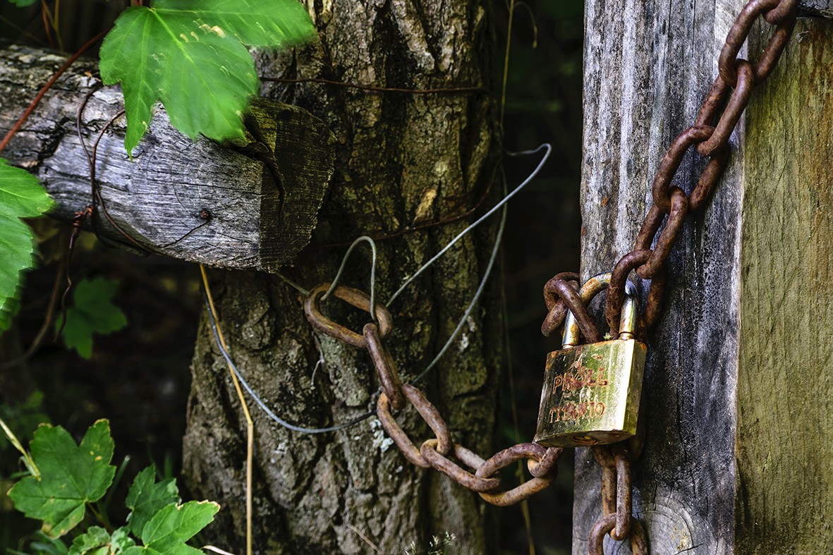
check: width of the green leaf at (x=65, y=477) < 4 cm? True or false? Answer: false
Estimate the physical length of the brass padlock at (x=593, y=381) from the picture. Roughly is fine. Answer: about 7 cm
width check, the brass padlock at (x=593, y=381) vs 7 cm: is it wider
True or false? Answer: false
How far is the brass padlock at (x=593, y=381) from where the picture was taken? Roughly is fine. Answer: about 36 cm
